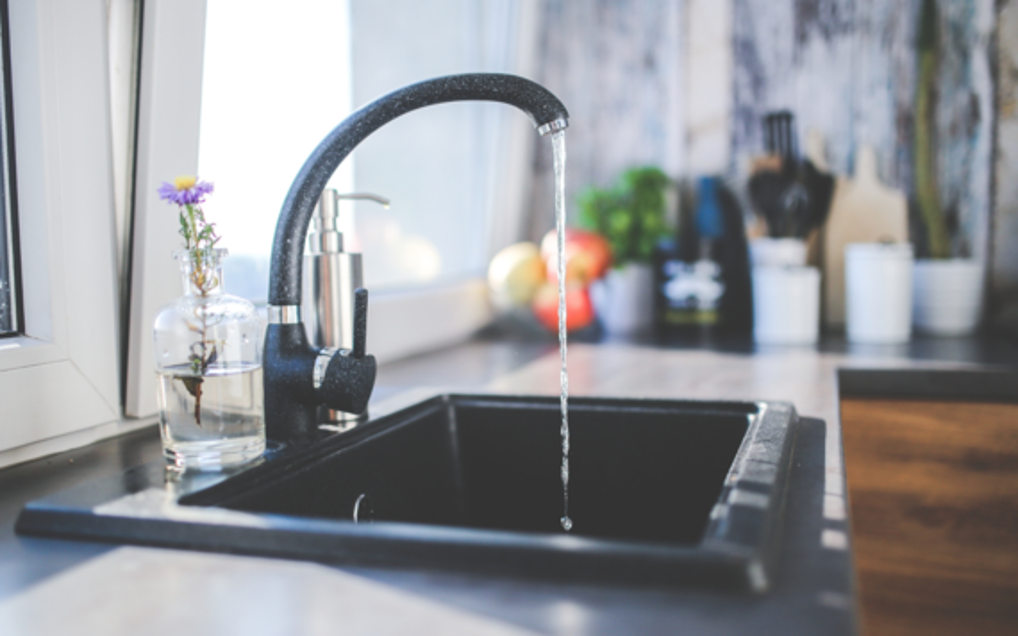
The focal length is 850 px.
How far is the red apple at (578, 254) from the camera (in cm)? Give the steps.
Endpoints: (541, 254), (611, 254)
Actual size ≈ 15.8 cm
Size in the image = 611 - 541 = 70 px
Depth = focal length * actual size / size in the image = 850 * 15.8 / 70 = 191.9 cm
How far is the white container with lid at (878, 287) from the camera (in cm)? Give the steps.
Endpoints: (878, 242), (878, 343)
Actual size ≈ 20.4 cm
Size in the image = 343 - 242 = 101 px
Depth = focal length * actual size / size in the image = 850 * 20.4 / 101 = 171.7 cm
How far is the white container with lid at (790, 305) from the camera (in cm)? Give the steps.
Endpoints: (785, 266), (785, 344)
Actual size ≈ 16.0 cm
Size in the image = 344 - 266 = 78 px
Depth = focal length * actual size / size in the image = 850 * 16.0 / 78 = 174.4 cm
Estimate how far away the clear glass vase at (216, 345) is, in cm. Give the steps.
Endpoints: (212, 248), (212, 470)
Actual size ≈ 17.8 cm
Size in the image = 470 - 248 = 222 px
Depth = focal length * actual size / size in the image = 850 * 17.8 / 222 = 68.2 cm
